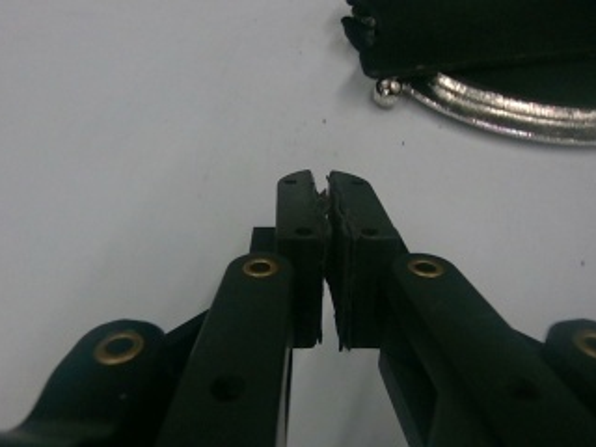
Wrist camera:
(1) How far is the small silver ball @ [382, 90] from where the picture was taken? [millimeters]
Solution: 173 mm
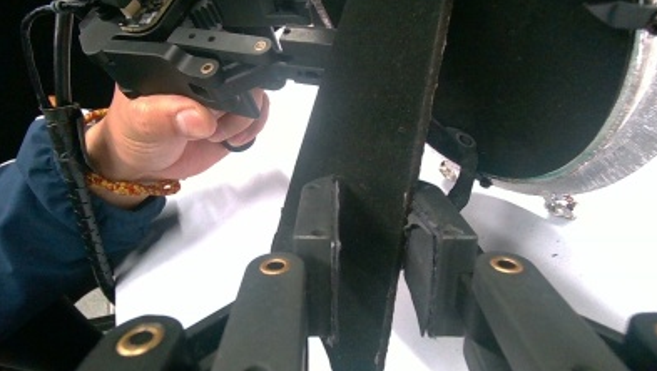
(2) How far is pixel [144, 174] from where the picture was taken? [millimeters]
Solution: 254 mm
